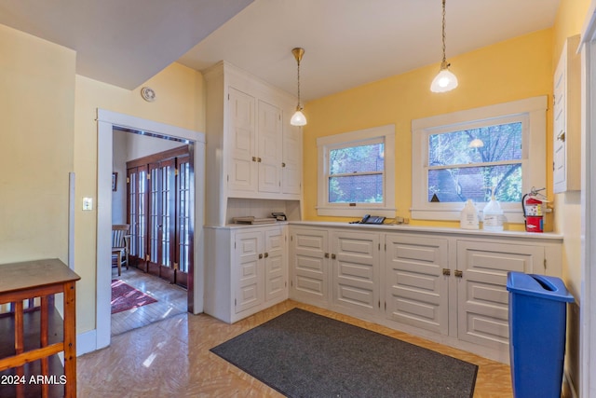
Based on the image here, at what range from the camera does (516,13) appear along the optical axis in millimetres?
2170

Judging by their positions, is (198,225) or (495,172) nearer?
(495,172)

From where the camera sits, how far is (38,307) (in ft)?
5.66

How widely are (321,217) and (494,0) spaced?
9.10 ft

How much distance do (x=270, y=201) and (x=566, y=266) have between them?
10.2ft

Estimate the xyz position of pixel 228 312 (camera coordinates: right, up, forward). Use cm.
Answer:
(-75, -122, 288)

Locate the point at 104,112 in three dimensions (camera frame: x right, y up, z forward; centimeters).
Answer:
(-174, 78, 241)

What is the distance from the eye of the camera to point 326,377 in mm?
1982

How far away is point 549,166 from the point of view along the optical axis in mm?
2334

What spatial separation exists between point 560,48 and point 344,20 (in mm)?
1674

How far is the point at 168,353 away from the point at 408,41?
11.7ft

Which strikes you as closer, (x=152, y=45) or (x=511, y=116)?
(x=152, y=45)

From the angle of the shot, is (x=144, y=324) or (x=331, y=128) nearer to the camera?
(x=144, y=324)

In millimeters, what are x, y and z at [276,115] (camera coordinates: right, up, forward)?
(-295, 1129, 3594)

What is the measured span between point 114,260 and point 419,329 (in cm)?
542

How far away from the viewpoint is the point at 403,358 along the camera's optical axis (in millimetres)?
2232

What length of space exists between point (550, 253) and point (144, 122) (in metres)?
3.71

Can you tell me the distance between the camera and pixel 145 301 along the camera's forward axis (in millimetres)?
3484

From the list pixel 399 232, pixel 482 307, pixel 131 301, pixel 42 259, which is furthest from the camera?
pixel 131 301

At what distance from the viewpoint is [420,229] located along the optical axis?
260cm

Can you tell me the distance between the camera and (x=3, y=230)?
1659 millimetres

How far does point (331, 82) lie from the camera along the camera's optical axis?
11.1ft

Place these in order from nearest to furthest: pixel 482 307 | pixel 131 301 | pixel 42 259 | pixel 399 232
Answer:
1. pixel 42 259
2. pixel 482 307
3. pixel 399 232
4. pixel 131 301
